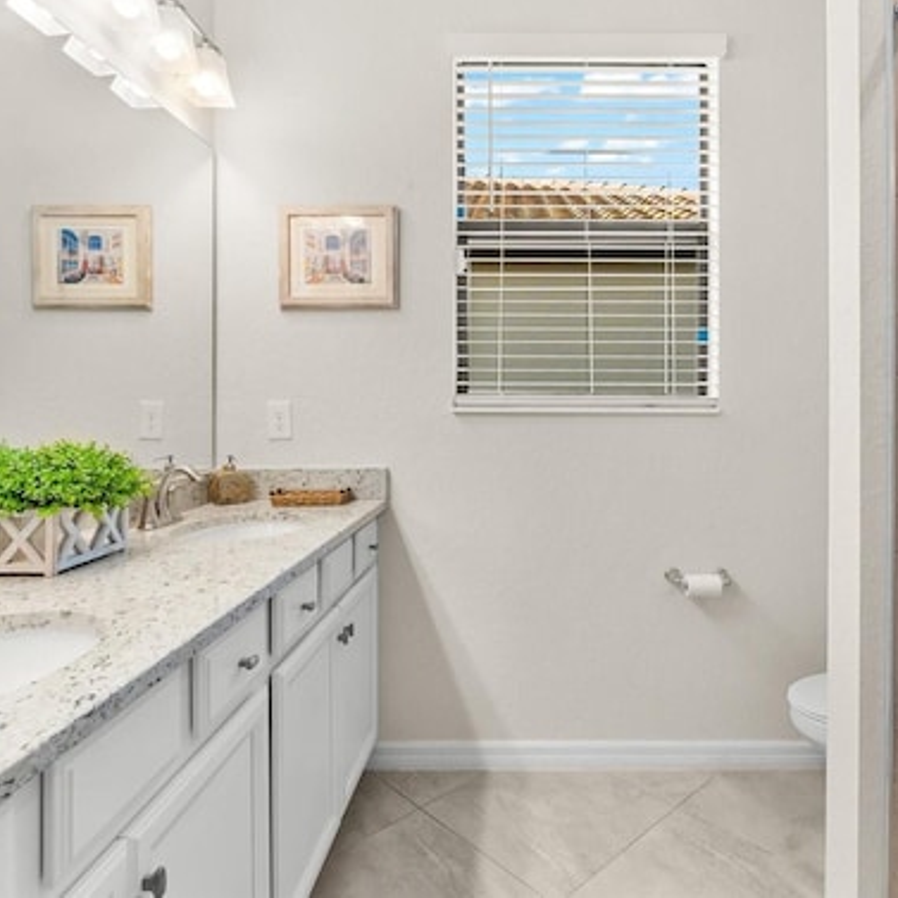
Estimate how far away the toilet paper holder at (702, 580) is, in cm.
238.2
